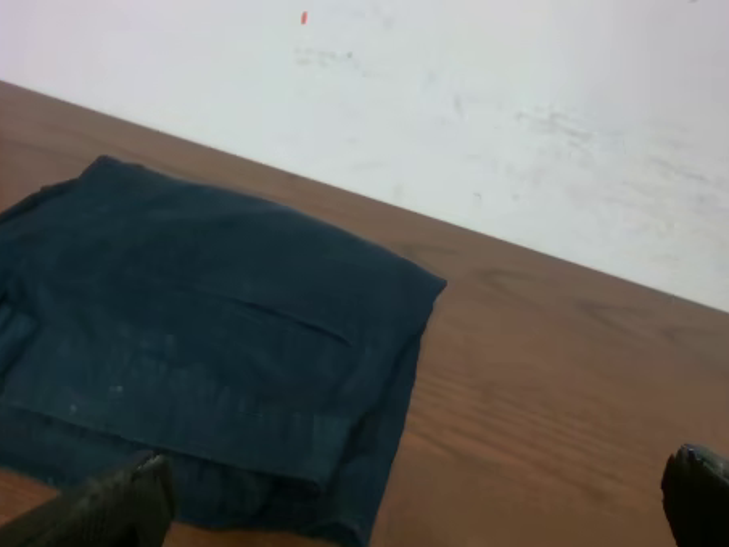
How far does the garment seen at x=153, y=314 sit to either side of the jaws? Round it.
14 cm left
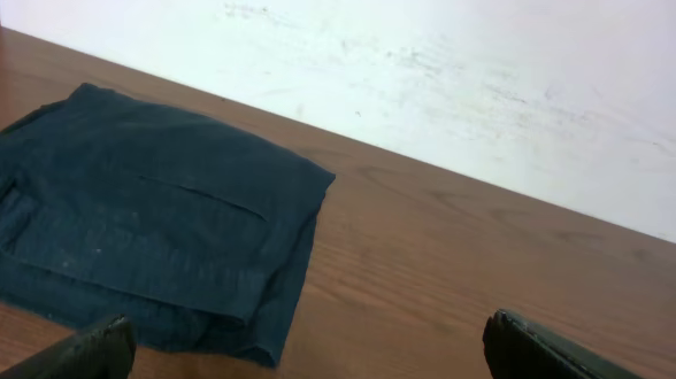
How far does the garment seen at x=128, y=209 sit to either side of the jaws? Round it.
13 cm left
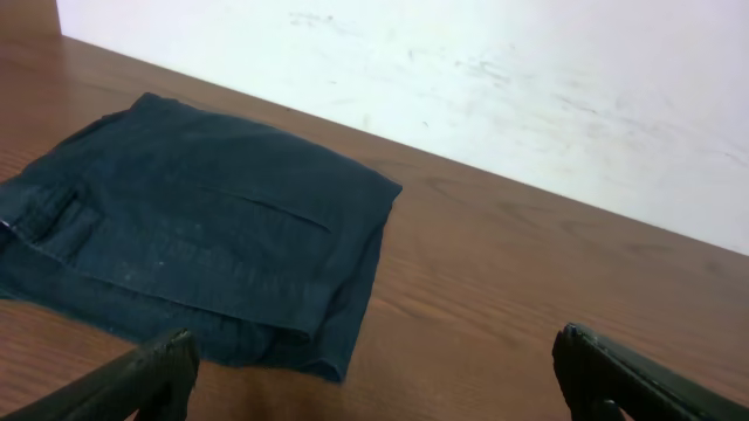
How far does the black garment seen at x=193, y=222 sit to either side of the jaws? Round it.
13 cm left
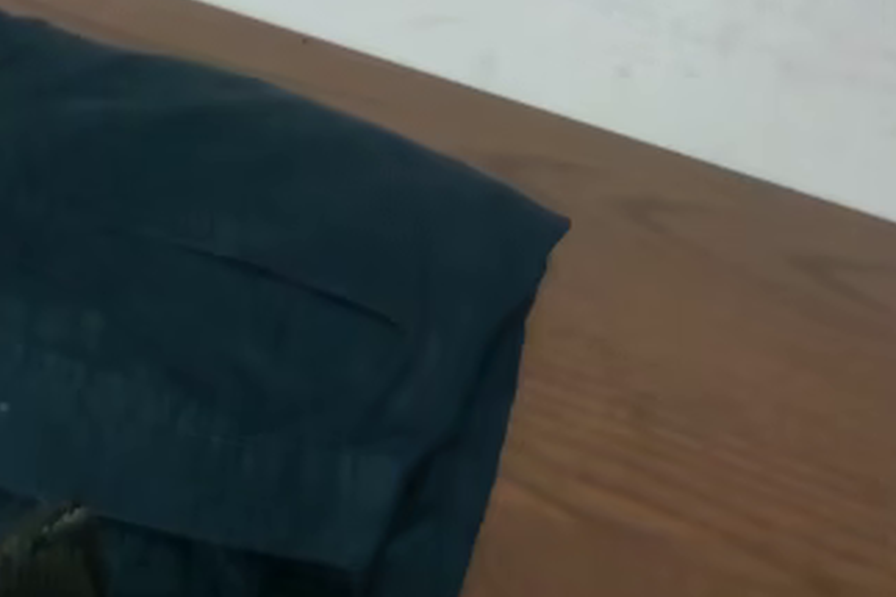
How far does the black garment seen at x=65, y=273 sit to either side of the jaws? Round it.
15 cm left
